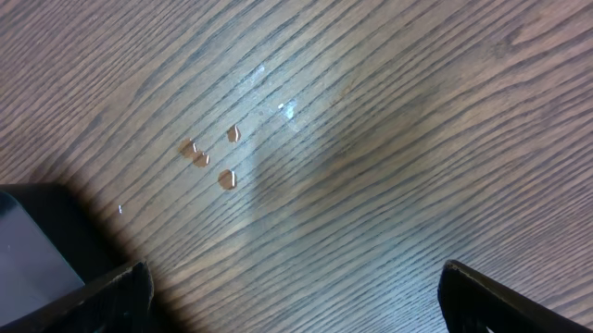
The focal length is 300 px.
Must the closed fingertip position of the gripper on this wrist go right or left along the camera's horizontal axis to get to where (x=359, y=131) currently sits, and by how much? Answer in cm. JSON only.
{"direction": "right", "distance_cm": 4.2}

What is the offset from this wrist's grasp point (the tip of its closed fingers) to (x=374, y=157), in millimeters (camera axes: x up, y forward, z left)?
(40, 101, -53)

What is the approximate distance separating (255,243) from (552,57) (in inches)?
8.67

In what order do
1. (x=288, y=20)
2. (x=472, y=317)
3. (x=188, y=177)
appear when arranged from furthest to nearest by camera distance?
(x=188, y=177), (x=288, y=20), (x=472, y=317)

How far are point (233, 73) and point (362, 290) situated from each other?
0.172 m

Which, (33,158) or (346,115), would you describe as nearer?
(346,115)

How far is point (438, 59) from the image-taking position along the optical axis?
0.184 meters

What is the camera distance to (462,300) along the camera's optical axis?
3.24 inches

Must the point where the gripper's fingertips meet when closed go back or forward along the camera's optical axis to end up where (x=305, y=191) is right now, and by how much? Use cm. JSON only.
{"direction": "forward", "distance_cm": 10.7}

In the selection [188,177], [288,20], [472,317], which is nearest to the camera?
[472,317]

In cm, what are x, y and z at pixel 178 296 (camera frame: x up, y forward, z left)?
(-9.8, 22.2, 8.6)

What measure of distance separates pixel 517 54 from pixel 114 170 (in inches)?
10.76

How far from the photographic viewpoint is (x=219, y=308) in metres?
0.221

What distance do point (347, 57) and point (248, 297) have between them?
0.179 m

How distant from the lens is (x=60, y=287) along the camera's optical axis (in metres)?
0.226

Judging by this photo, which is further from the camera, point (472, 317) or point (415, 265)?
point (415, 265)

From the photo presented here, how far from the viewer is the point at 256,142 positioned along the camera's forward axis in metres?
0.200

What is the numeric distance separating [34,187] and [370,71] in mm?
228

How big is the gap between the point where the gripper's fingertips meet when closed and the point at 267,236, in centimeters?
11.7

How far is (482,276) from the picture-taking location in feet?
0.260

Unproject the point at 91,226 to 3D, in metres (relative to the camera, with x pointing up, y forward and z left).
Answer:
(-0.044, 0.213, 0.145)

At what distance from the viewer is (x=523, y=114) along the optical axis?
0.605ft

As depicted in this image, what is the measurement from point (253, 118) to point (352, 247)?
11.0 cm

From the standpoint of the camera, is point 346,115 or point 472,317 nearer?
point 472,317

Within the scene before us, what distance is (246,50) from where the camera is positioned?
19.2 cm

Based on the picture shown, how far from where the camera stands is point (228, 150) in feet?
0.664

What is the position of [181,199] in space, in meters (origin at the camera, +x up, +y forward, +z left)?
(-0.024, 0.210, 0.079)
